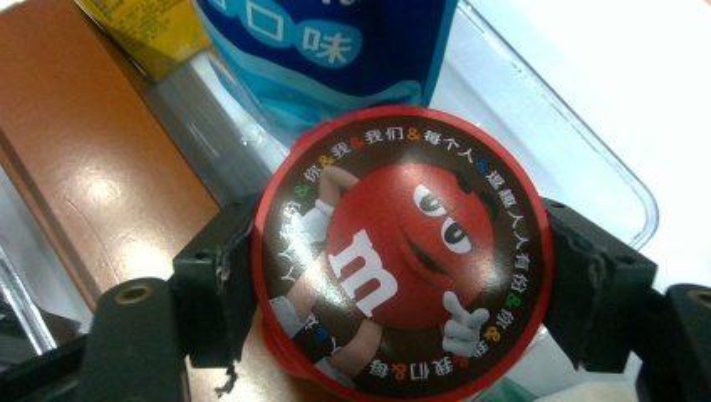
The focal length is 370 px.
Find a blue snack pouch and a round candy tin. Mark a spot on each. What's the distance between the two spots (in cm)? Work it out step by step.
Blue snack pouch: at (324, 59), depth: about 8.7 cm
Round candy tin: at (403, 248), depth: about 8.1 cm
Offset across the image: about 4.8 cm
Depth offset = 8.7 - 8.1 = 0.6 cm
Total distance = sqrt(offset across the image^2 + depth offset^2) = sqrt(4.8^2 + 0.6^2) = 4.8 cm
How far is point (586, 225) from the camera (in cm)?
8.1
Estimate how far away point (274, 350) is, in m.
0.08
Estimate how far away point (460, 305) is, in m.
0.08
